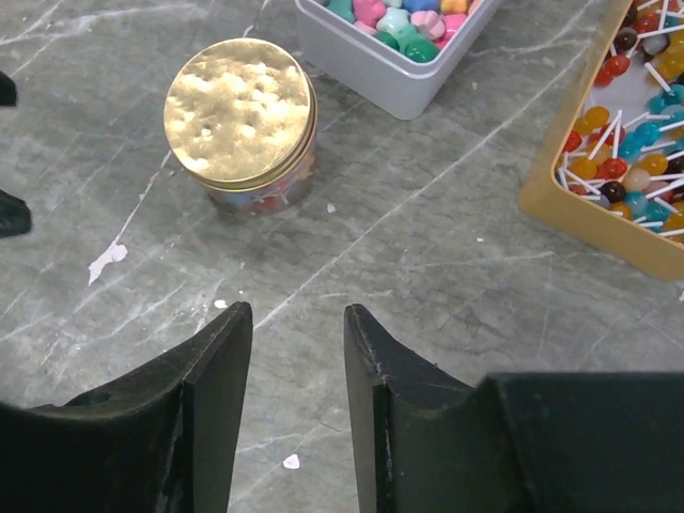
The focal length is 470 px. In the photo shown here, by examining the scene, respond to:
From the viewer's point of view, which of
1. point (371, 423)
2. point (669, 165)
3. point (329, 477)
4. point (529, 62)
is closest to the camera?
point (371, 423)

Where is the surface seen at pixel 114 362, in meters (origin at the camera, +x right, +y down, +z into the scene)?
(-0.145, 0.068, 0.288)

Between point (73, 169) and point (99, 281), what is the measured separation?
0.271 feet

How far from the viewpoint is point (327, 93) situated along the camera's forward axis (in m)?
0.321

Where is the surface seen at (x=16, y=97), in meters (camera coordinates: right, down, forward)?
(-0.158, -0.077, 0.214)

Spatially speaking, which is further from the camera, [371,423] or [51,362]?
[51,362]

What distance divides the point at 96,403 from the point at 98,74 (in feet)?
1.076

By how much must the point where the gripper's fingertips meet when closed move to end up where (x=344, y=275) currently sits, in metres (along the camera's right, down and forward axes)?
(0.016, -0.006, 0.150)

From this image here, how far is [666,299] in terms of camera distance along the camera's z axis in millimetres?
299

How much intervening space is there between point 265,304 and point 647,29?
0.311 metres

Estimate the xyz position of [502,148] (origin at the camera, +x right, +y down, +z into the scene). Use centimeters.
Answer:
(10.7, -7.2, 31.5)

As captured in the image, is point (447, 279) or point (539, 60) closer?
point (447, 279)

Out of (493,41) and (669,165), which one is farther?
(493,41)

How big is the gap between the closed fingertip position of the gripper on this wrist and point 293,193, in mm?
149

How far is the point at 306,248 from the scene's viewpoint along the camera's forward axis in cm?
30.2

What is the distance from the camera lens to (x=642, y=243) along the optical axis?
26.8 cm

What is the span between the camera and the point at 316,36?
0.287m

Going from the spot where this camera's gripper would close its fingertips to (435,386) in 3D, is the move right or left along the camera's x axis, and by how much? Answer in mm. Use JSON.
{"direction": "right", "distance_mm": 30}

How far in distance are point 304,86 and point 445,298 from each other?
0.154 metres

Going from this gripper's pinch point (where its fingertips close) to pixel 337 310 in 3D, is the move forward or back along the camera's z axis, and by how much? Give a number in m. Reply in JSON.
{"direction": "forward", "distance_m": 0.147}

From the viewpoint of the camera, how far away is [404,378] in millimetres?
85

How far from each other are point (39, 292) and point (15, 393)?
0.066 metres

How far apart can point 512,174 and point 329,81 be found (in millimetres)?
139

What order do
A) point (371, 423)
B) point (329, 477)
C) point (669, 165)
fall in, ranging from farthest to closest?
point (669, 165) > point (329, 477) > point (371, 423)

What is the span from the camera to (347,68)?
300 mm

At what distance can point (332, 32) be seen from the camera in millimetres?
273

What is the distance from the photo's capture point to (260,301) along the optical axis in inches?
11.63
